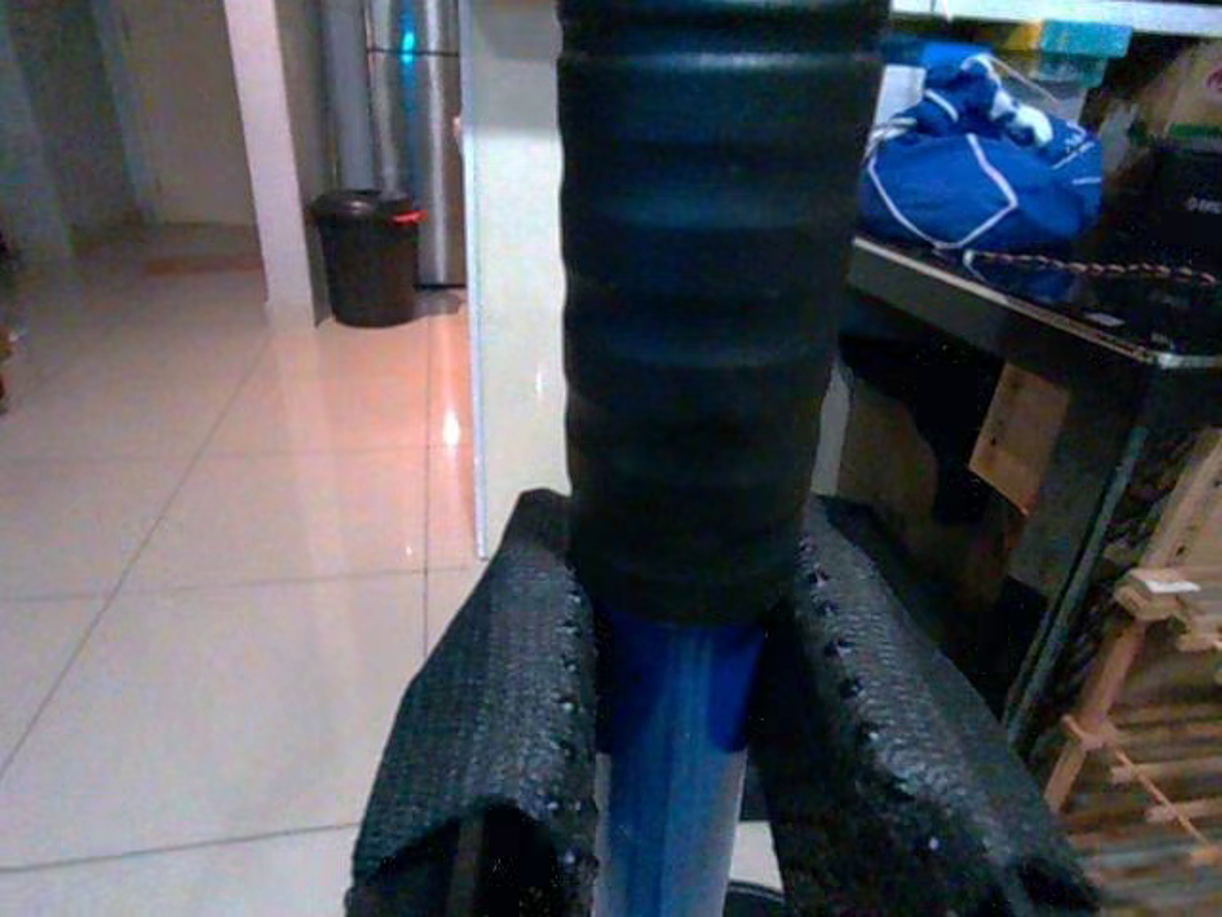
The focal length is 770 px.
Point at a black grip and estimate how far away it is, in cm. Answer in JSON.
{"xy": [715, 115], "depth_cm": 5.6}
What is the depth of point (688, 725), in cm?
7.7
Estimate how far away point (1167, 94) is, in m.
1.16
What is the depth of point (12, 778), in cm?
99.7
